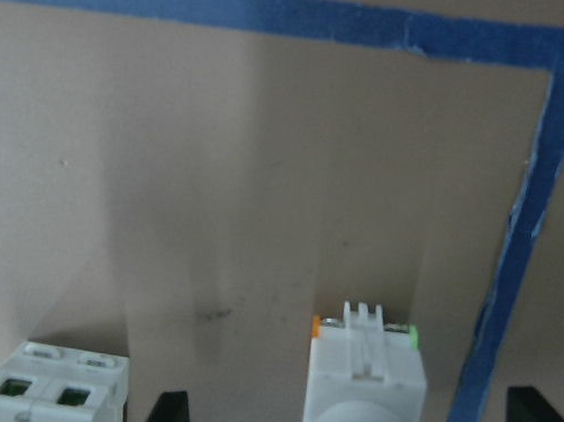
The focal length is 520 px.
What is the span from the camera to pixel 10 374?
0.16m

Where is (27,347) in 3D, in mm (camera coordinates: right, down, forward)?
(-82, 44, 171)

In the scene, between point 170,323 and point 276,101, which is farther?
point 170,323

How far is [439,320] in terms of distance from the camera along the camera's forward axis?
0.16 meters

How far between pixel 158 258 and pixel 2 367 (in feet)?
0.19

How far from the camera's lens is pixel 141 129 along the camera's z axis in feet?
0.47

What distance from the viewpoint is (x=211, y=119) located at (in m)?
0.14

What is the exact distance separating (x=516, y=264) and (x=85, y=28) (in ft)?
0.44

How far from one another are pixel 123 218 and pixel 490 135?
0.11 meters

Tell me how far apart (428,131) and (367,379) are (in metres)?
0.07

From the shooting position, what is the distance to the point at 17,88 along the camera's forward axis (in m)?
0.14

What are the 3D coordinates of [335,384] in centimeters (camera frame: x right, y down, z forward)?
(1.3, 4.3, 12.8)

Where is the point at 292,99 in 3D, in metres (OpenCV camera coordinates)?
(0.003, -0.029, 0.136)

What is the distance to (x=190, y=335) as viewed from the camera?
170 mm

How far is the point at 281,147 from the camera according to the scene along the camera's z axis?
0.466 ft

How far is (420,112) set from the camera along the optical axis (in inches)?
5.30

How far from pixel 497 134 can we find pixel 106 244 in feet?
0.38

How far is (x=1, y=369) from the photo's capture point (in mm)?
160

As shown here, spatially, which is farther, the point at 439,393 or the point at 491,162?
the point at 439,393

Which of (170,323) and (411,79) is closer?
(411,79)

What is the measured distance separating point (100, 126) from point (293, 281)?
0.07 m
